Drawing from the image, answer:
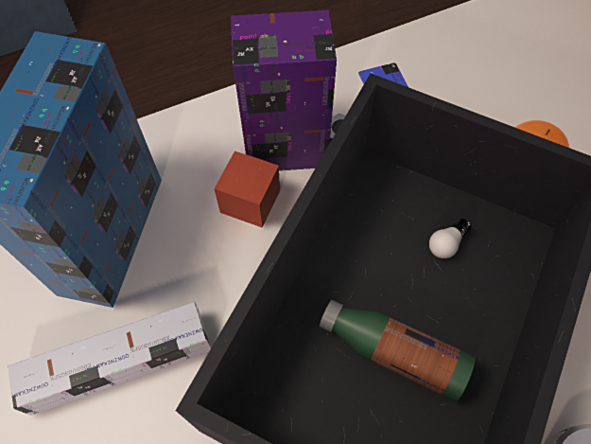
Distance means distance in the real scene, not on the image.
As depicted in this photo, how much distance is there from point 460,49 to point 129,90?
3.668 feet

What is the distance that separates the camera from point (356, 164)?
2.187 ft

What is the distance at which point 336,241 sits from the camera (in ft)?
2.06

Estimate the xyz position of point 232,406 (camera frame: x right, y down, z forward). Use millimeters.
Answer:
(-62, 180, 544)

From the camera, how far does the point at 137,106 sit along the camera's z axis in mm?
1598

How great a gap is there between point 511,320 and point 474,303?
41mm

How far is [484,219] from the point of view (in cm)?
64.0

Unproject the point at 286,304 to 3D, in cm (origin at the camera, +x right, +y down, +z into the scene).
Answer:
(-0.9, 8.7, 59.3)

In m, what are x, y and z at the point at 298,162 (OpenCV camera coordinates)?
(0.004, -0.070, 0.662)

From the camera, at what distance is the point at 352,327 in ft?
1.77

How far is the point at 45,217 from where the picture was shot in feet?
1.43

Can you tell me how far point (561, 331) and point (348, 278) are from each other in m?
0.22

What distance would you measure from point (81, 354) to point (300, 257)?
23.1 centimetres

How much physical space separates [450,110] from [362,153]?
0.459 feet

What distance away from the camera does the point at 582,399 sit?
0.55 m

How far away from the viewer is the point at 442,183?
663 mm

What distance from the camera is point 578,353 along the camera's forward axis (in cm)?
56.9
